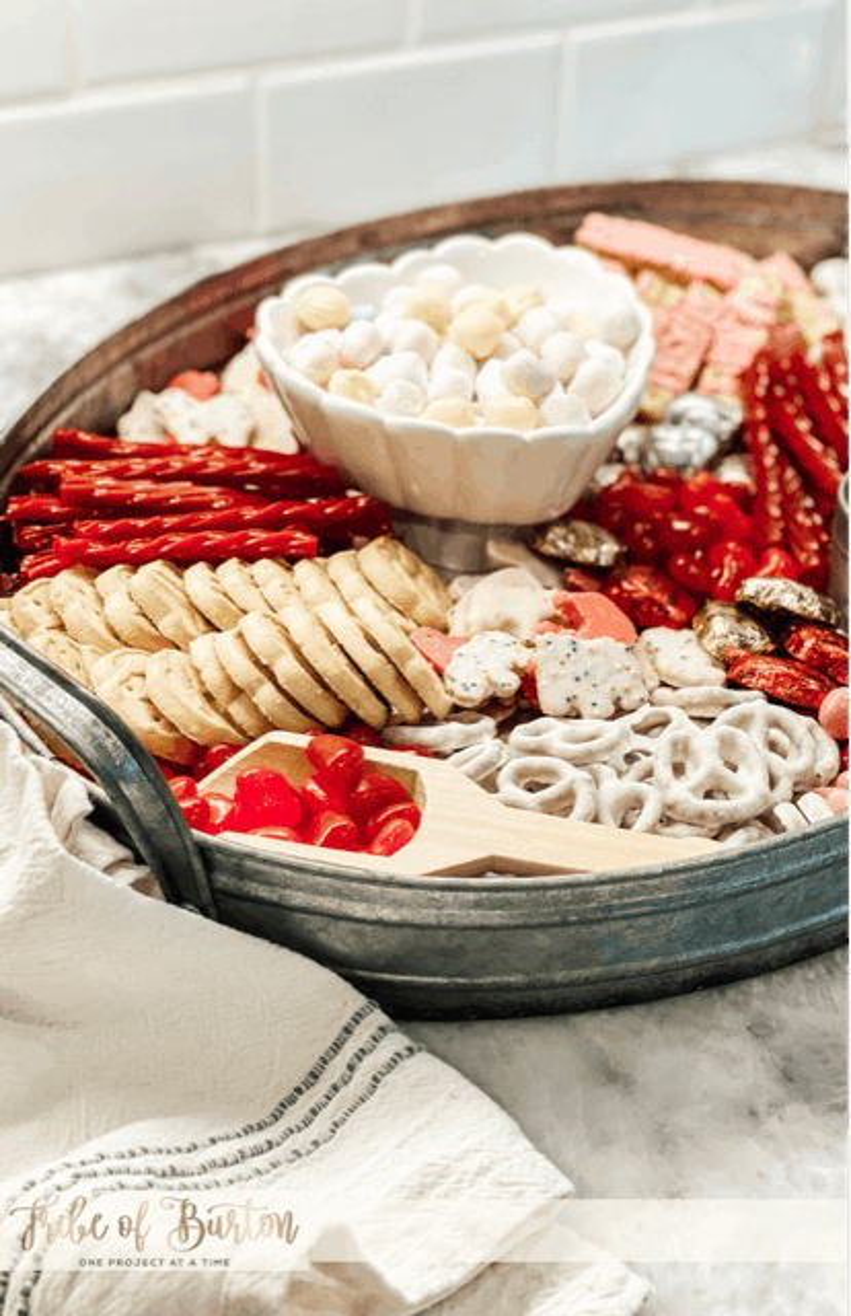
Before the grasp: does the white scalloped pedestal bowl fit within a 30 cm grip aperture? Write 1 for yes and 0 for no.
1
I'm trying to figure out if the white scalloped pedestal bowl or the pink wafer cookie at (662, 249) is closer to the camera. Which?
white scalloped pedestal bowl
